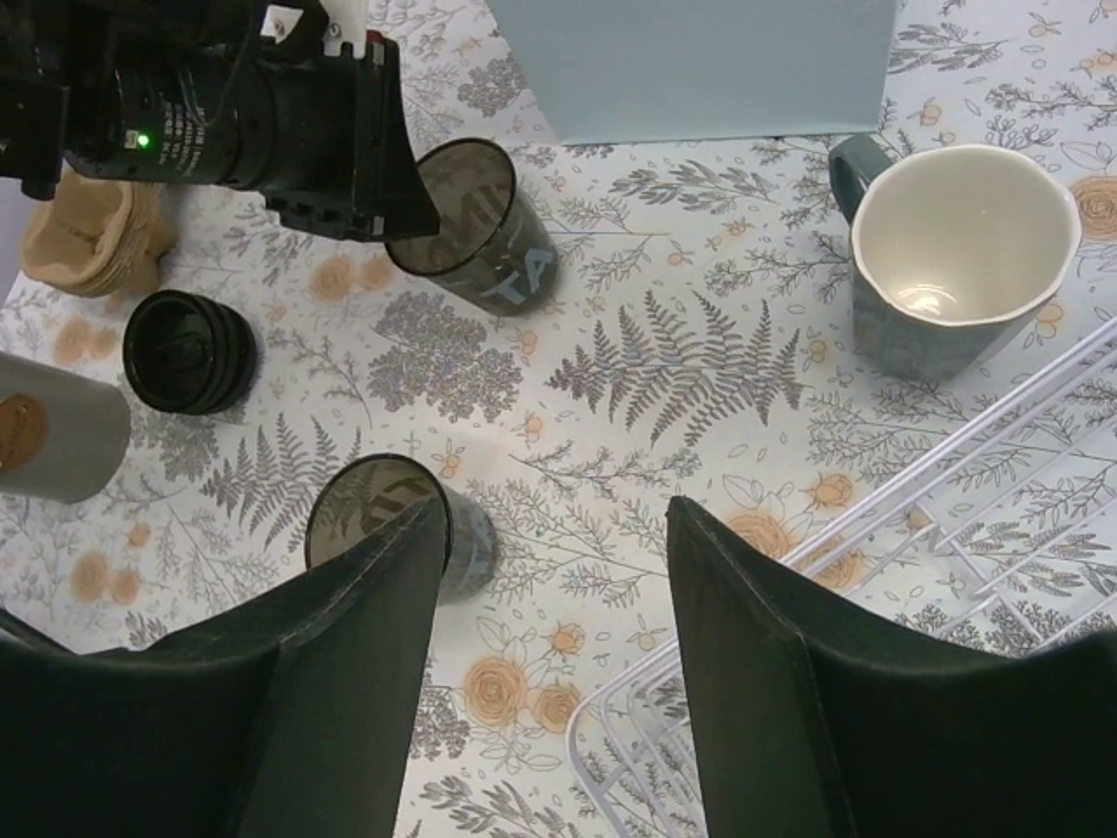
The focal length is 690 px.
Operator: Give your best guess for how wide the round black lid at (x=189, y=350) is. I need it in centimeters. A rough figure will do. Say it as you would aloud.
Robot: ten centimetres
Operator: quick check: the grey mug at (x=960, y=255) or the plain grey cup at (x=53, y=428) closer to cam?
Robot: the grey mug
